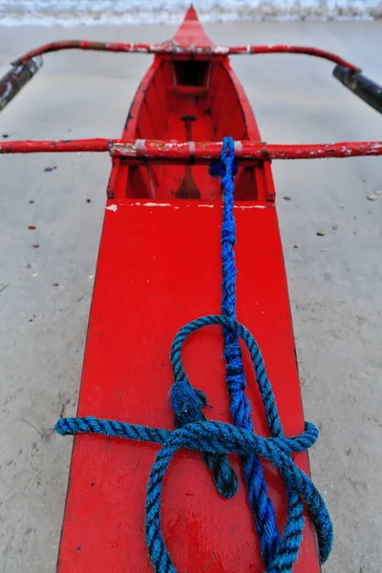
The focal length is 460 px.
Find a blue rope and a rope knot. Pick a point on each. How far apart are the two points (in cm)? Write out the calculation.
Blue rope: pixel (240, 378), depth ≈ 92.0 cm
Rope knot: pixel (187, 403), depth ≈ 85.2 cm
Gap in the image plane ≈ 11.0 cm
Depth gap = 92.0 - 85.2 = 6.8 cm
Total distance = √(gap in the image plane² + depth gap²) = √(11.0² + 6.8²) = 12.9 cm
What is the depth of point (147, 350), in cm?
98.6
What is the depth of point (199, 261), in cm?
111.7
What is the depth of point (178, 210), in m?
1.20
